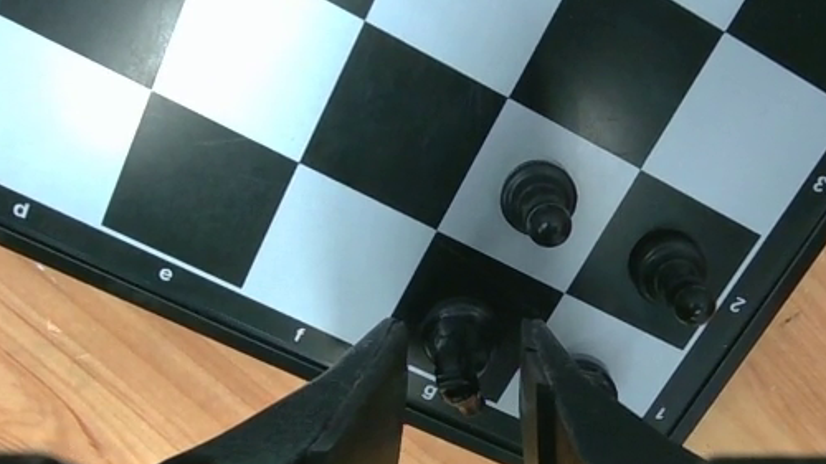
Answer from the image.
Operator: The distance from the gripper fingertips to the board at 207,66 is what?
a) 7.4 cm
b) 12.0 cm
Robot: a
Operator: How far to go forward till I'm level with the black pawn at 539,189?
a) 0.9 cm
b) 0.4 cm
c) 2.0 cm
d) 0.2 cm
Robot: c
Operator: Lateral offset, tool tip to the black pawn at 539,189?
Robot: right: 1.6 cm
